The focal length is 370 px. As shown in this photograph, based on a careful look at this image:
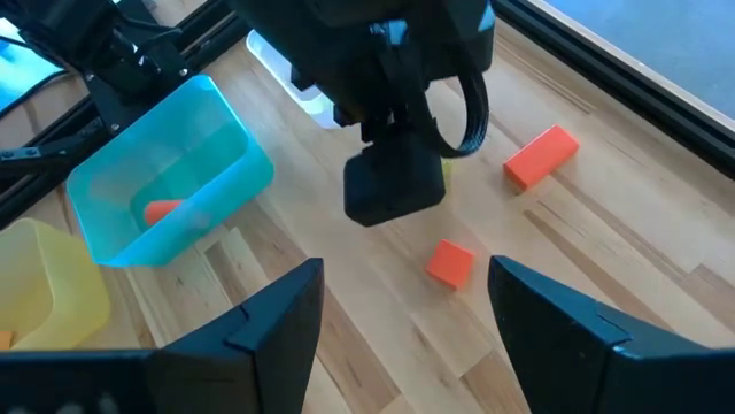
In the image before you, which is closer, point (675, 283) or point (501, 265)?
point (501, 265)

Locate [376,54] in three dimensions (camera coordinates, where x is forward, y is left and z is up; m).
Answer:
(0.203, -0.001, 0.083)

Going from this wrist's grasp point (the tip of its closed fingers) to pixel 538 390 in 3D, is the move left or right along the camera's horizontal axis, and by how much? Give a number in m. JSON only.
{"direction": "right", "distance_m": 0.025}

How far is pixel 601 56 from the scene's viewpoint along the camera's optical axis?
348 mm

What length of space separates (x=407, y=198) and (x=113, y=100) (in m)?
0.452

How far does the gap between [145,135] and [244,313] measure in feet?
1.358

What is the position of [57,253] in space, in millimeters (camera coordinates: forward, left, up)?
(377, 323, -47)

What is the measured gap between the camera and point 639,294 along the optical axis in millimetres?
293

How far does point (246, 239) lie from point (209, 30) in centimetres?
30.8

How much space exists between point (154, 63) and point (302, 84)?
1.139 feet

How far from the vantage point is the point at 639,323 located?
0.066 meters

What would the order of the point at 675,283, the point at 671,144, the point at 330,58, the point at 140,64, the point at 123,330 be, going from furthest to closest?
the point at 140,64
the point at 123,330
the point at 671,144
the point at 675,283
the point at 330,58

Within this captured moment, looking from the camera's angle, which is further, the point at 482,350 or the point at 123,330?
the point at 123,330

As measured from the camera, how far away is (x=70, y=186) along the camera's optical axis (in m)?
0.379

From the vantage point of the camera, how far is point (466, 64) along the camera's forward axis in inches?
8.11

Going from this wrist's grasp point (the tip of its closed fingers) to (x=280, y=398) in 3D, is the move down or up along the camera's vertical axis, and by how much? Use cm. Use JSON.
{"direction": "down", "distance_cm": 1.8}

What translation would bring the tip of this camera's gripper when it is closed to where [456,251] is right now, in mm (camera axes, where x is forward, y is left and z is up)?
(199, -58, -17)

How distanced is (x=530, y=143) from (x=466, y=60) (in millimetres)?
164

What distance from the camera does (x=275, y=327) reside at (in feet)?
0.222

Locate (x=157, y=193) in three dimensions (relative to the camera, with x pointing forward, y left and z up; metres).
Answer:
(0.435, 0.254, 0.016)

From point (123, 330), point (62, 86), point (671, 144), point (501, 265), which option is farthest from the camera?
point (62, 86)

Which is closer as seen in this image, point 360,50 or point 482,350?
point 360,50

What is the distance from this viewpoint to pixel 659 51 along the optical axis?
4.079 feet

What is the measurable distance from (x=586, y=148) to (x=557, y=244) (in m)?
0.095

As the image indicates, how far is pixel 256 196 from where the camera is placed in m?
0.405

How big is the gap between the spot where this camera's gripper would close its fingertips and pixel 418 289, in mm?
233

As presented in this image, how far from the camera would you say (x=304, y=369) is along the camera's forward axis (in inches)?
3.40
